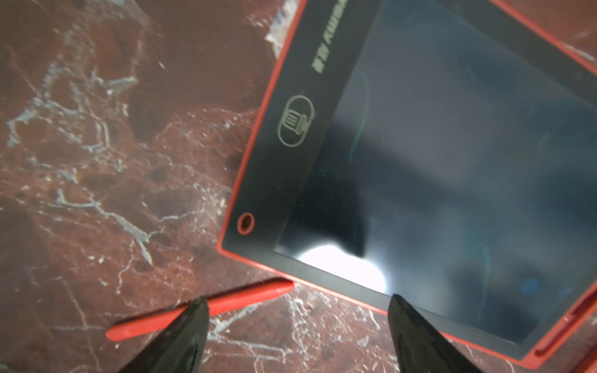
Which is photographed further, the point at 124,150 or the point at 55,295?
the point at 55,295

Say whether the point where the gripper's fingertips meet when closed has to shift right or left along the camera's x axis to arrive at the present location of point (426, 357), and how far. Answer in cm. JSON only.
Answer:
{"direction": "right", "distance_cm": 4.2}

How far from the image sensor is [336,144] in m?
0.095

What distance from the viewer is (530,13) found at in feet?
0.279

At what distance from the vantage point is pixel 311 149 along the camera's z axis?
95 mm

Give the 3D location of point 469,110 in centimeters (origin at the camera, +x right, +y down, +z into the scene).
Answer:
(7.6, -3.1, 9.2)

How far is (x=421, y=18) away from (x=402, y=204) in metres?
0.074

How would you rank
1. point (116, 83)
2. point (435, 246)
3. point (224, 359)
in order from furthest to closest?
point (224, 359), point (435, 246), point (116, 83)

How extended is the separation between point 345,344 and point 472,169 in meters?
0.120

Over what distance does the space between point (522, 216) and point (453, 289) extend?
0.051 metres

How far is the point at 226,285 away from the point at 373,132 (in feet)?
0.355

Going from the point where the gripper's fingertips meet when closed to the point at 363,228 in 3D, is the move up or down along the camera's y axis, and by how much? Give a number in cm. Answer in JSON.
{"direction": "up", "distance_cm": 3.0}

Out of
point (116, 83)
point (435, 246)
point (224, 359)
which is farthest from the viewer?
point (224, 359)

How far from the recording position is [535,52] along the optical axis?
8.7cm

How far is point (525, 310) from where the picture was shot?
126 mm

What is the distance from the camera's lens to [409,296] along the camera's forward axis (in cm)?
12.1

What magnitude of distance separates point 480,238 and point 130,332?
0.203 m

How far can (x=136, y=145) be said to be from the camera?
9.5cm

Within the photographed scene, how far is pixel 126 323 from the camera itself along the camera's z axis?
12.3cm

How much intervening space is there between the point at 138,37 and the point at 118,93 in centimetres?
2.3

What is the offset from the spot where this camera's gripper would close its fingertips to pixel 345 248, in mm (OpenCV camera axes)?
(25, -19, 15)

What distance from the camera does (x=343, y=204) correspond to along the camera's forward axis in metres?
0.103

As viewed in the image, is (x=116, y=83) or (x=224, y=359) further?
(x=224, y=359)

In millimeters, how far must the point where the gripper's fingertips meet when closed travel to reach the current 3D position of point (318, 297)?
32

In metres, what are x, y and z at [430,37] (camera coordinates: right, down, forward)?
(0.053, -0.056, 0.084)

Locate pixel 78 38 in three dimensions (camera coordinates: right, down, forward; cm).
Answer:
(-8.8, -5.5, 8.3)
